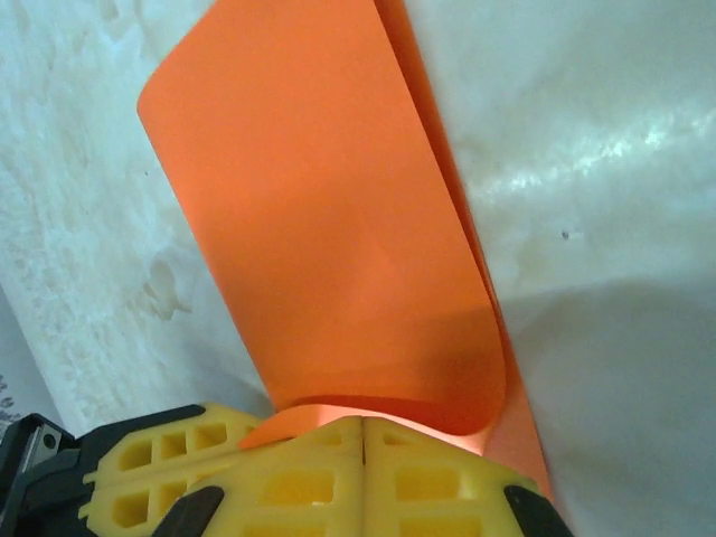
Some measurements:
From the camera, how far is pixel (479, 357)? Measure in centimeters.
Roughly 9 centimeters from the viewpoint.
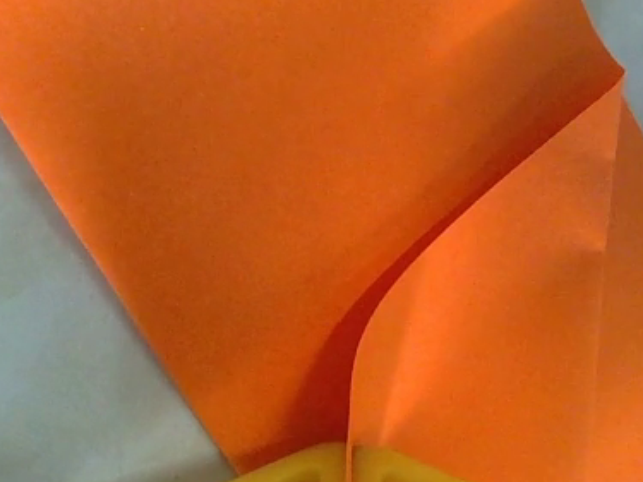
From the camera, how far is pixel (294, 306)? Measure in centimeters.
Roughly 9 centimeters from the viewpoint.
